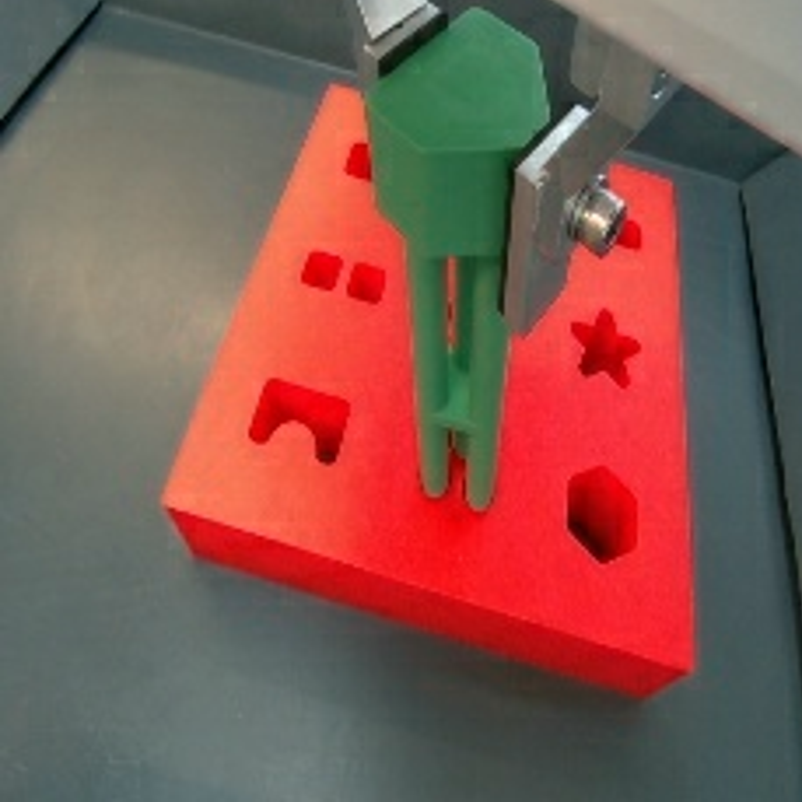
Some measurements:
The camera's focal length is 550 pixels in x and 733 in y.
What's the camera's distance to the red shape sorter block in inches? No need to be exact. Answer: 10 in
